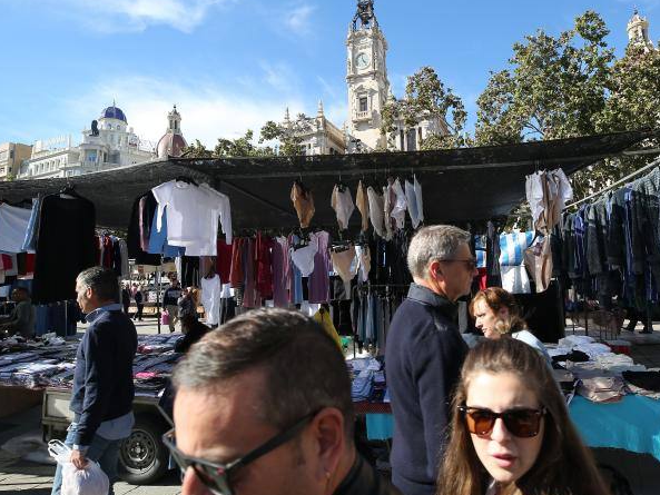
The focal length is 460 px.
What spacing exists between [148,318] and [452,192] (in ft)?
69.3

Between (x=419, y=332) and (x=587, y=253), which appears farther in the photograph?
(x=587, y=253)

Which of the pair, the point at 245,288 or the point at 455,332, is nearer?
the point at 455,332

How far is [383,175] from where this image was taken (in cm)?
572

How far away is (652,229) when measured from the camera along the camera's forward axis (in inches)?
189

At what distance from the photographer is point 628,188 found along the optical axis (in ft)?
16.6

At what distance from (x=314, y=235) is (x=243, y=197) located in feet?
5.26

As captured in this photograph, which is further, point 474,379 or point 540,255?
point 540,255

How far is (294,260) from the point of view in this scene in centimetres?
623

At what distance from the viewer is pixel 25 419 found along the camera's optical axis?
7.34 metres

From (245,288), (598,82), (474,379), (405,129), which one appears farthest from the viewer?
(405,129)

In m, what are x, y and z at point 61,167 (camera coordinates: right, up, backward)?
(-40.86, 12.17, -75.26)

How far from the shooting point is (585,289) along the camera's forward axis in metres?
6.74

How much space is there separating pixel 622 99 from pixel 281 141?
2663 centimetres

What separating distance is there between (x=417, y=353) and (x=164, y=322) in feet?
62.9

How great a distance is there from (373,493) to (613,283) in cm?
623

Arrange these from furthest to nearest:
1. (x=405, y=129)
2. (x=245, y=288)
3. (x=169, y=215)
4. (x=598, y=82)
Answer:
(x=405, y=129), (x=598, y=82), (x=245, y=288), (x=169, y=215)

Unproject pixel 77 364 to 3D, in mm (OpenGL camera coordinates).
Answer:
(-1614, -756, -3095)

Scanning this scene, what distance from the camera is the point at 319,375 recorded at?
867 millimetres

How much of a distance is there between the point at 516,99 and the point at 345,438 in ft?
57.2

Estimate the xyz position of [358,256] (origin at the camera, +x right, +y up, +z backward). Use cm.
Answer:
(41, -13, -644)

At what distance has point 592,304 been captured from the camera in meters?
11.8

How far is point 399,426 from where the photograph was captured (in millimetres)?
2153
